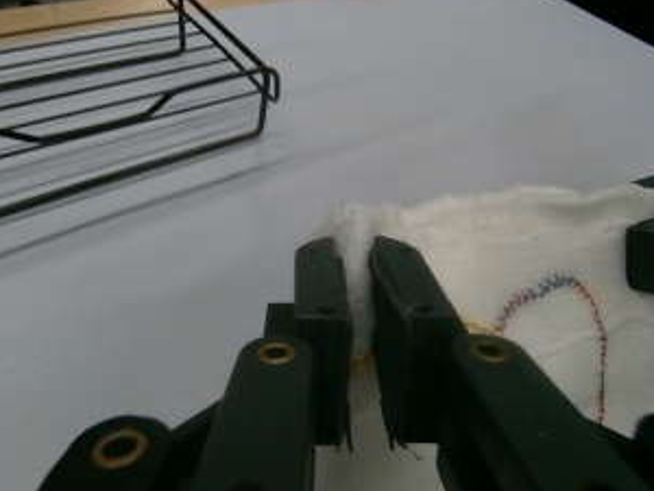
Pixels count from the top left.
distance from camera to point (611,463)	5 cm
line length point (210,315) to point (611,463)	18 cm
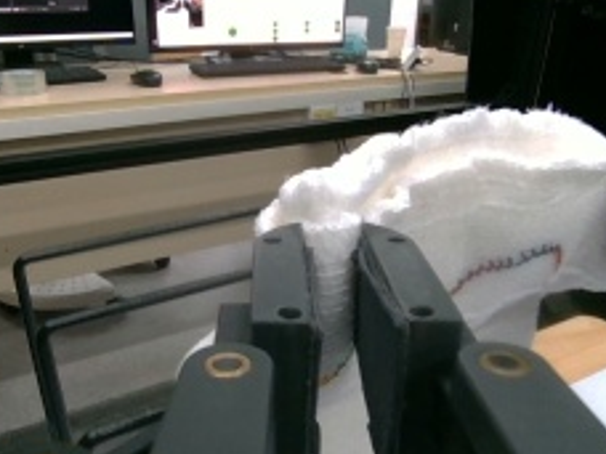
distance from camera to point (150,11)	156 cm
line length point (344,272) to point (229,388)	5 cm
